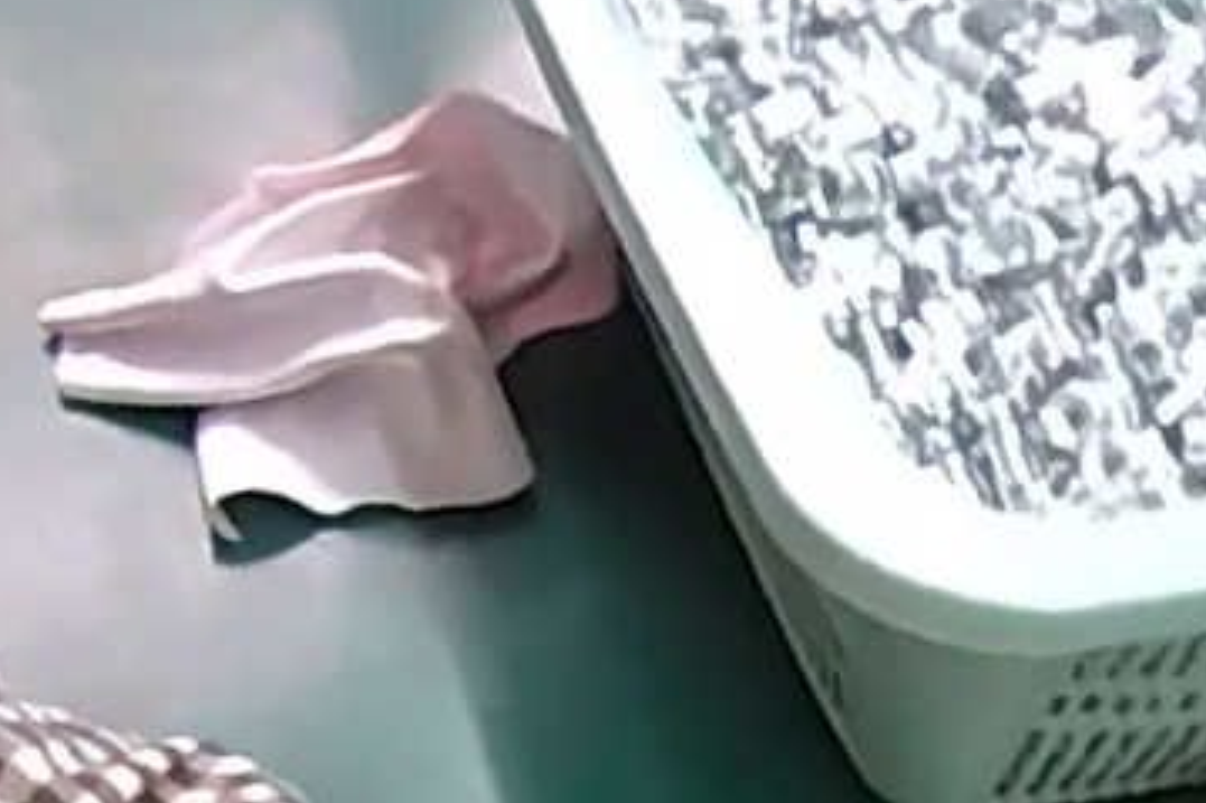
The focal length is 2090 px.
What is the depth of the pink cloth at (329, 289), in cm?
47.3
